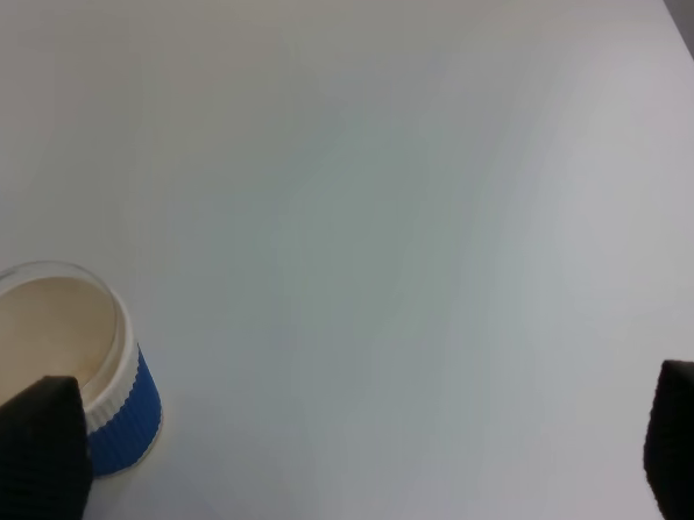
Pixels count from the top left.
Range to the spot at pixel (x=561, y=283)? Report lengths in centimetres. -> 40.4
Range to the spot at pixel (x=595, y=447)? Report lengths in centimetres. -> 34.4
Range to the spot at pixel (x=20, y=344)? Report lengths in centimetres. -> 29.3
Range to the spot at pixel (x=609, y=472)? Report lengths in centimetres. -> 33.7
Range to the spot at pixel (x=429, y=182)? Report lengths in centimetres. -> 45.4
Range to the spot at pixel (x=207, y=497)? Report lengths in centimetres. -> 33.5
